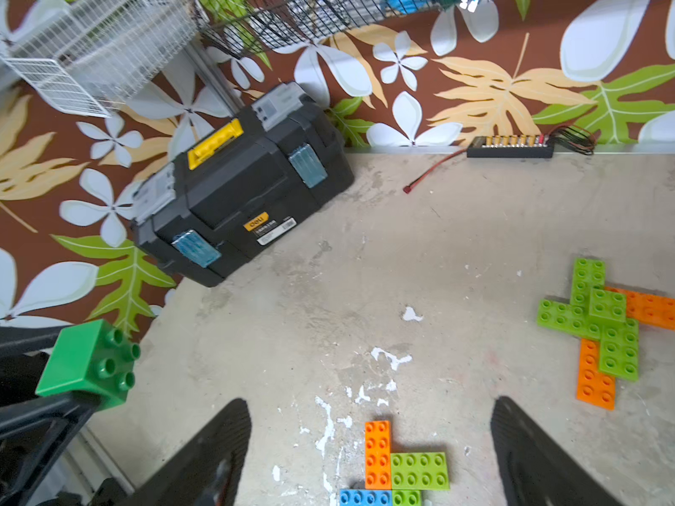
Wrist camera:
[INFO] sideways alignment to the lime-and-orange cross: right 26.4 centimeters
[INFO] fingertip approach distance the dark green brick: 3.5 centimeters
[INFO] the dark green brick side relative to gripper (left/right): left
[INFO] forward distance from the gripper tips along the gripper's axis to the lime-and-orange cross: 19.8 centimeters
